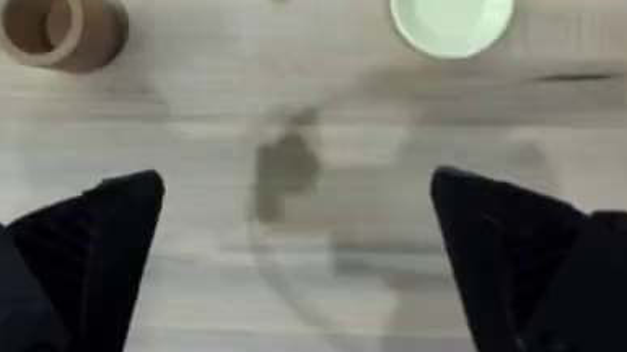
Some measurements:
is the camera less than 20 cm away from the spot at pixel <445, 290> no
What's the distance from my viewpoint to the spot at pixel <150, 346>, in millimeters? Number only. 427
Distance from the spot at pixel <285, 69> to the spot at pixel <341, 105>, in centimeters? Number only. 4.5
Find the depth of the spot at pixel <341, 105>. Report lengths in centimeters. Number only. 40.5
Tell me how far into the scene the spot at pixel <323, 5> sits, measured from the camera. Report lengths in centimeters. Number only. 39.9
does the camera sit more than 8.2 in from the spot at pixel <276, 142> yes
